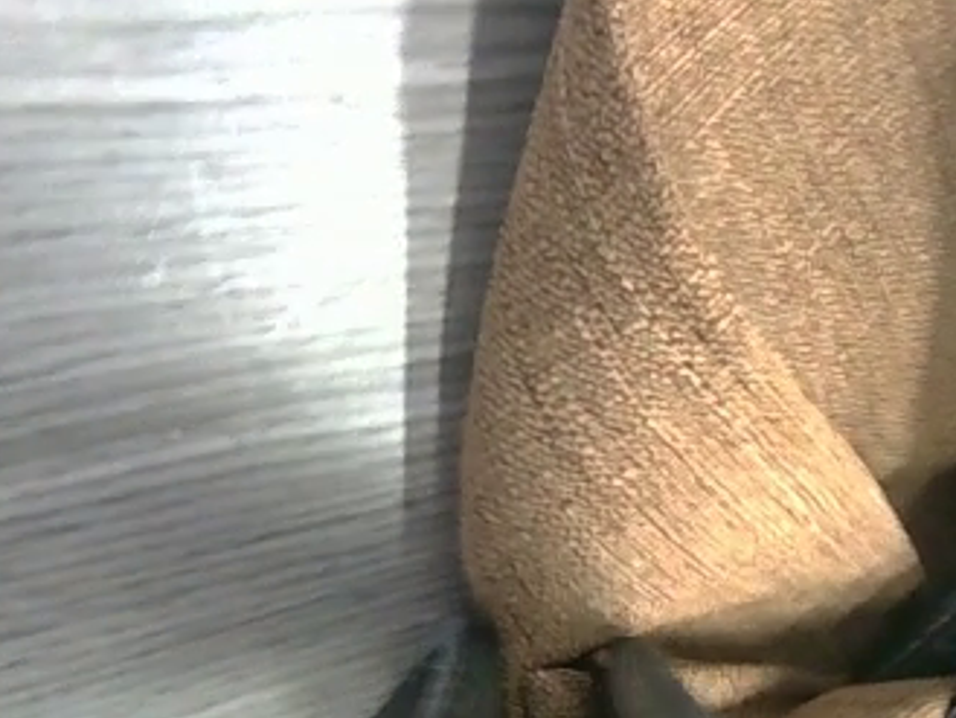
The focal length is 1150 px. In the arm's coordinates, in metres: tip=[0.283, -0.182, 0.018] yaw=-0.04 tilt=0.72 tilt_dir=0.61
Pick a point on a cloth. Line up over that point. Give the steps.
Cloth: at (873, 88)
Going straight down, the gripper lands at: (543, 654)
Gap right in the picture ≈ 0.056 m
Gap up in the picture ≈ 0.066 m
Picture right, in the arm's axes = (cos(yaw), sin(yaw)) = (cos(-0.04), sin(-0.04)) = (0.999, -0.040)
Picture up, in the arm's axes = (-sin(yaw), cos(yaw)) = (0.040, 0.999)
Move = gap right × picture right + gap up × picture up = 0.056 × (0.999, -0.040) + 0.066 × (0.040, 0.999) = (0.059, 0.064) m
Goal = tip + move = (0.283, -0.182) + (0.059, 0.064) = (0.342, -0.118) m
Length of the move = √(0.059² + 0.064²) = 0.087 m
Lined up already (within 0.02 m)? 0.087 ≥ 0.02, so no
